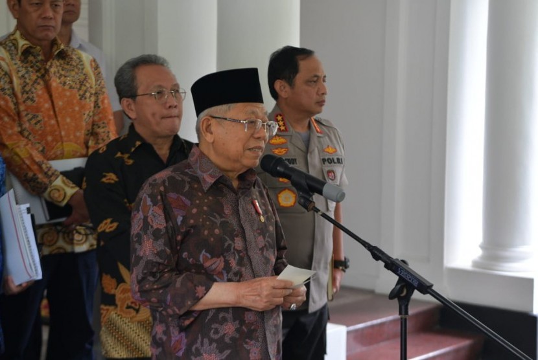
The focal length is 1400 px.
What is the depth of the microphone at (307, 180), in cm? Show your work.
Opposite edges: (260, 159), (343, 200)
Physical span across the line of sight ≈ 26.8 cm
Span in the image = √((343 - 260)² + (200 - 159)²) = 93 px
Distance = focal length × physical span / span in the image = 1400 × 26.8 / 93 = 403.4 cm
